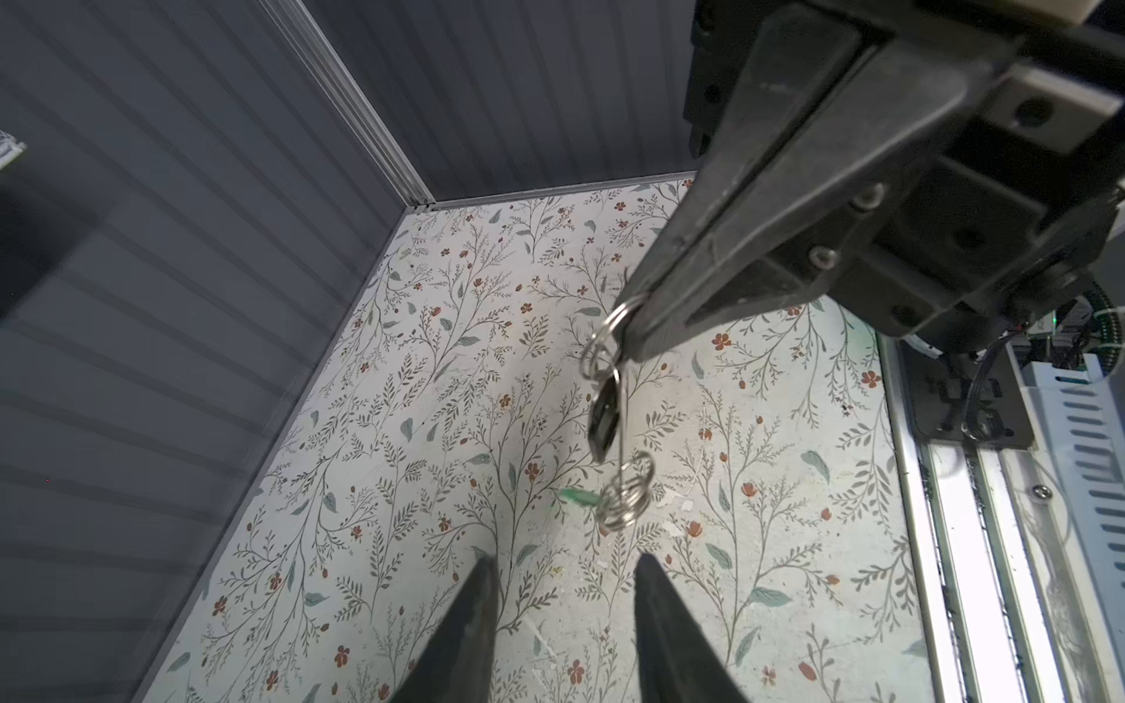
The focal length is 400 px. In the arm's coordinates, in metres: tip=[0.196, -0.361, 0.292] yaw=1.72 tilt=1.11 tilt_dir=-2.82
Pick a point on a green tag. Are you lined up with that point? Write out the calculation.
Green tag: at (579, 497)
Going straight down, the gripper lands at: (679, 628)
Error right in the image ≈ -0.074 m
Error up in the image ≈ 0.099 m
Image right, in the arm's axes = (cos(yaw), sin(yaw)) = (cos(1.72), sin(1.72)) = (-0.149, 0.989)
Image up, in the arm's axes = (-sin(yaw), cos(yaw)) = (-0.989, -0.149)
Move = error right × image right + error up × image up = -0.074 × (-0.149, 0.989) + 0.099 × (-0.989, -0.149) = (-0.087, -0.088) m
Target = tip + move = (0.196, -0.361) + (-0.087, -0.088) = (0.109, -0.449) m
Length of the move = √((-0.087)² + (-0.088)²) = 0.124 m
Lined up (within 0.02 m)? 0.124 ≥ 0.02, so no
